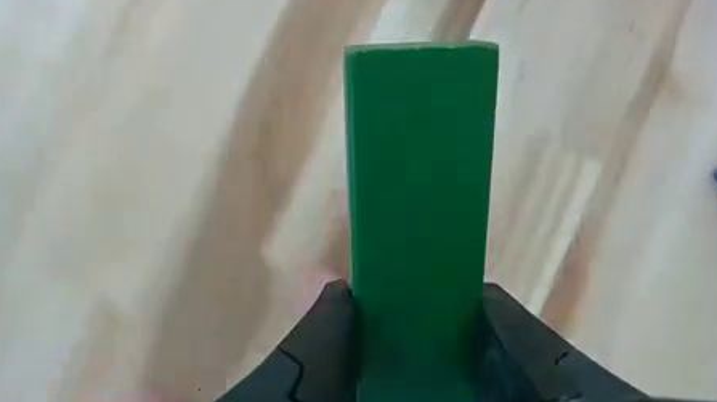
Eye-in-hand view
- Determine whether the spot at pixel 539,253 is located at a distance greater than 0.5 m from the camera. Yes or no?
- no
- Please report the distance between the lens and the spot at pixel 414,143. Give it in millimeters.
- approximately 85 mm
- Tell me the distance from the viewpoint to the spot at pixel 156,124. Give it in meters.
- approximately 0.249 m
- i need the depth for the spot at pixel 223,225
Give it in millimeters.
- approximately 246 mm
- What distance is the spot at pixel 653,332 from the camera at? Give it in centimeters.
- approximately 25.0 cm
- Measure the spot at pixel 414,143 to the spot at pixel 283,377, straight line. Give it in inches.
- approximately 1.7 in
